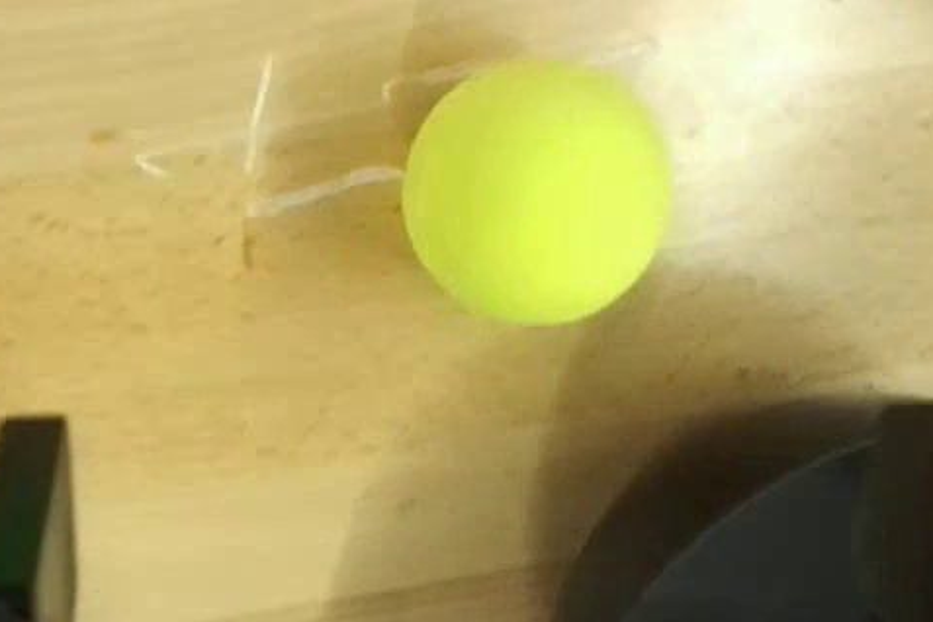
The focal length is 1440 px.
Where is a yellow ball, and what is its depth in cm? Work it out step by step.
Pixel: (538, 173)
Edges: (403, 192), (669, 192)
Span in pixels = 669 − 403 = 266 px
True span ≈ 5.8 cm
Distance = focal length × true span ÷ span in pixels = 1440 × 5.8 ÷ 266 = 31.4 cm
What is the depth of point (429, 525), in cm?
39.6
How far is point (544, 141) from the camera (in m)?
0.303
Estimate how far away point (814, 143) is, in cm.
37.3
